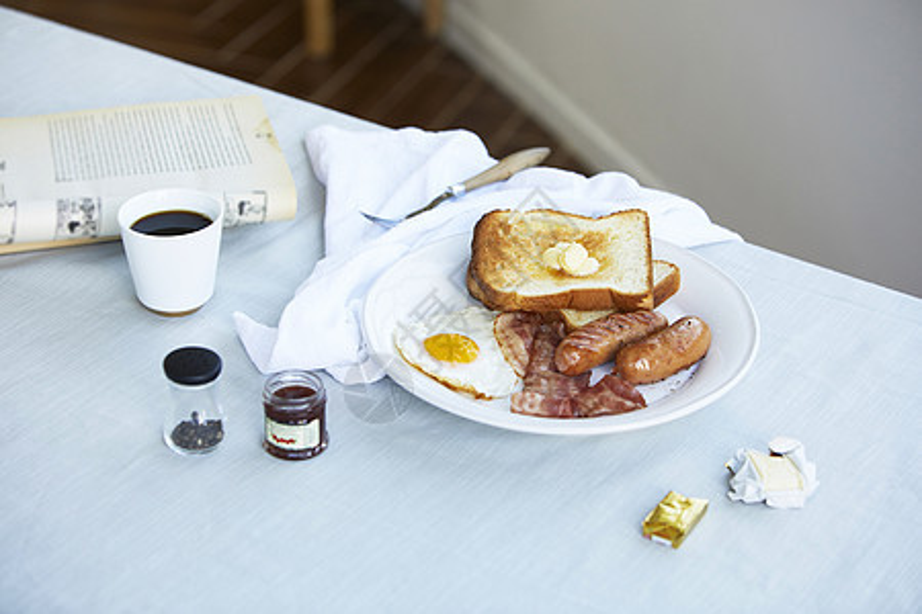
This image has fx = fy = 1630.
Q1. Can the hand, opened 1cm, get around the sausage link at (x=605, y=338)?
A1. Nope

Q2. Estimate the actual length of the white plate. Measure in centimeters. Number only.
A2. 26.3

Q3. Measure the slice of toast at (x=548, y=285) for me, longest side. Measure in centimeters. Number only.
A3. 12.3

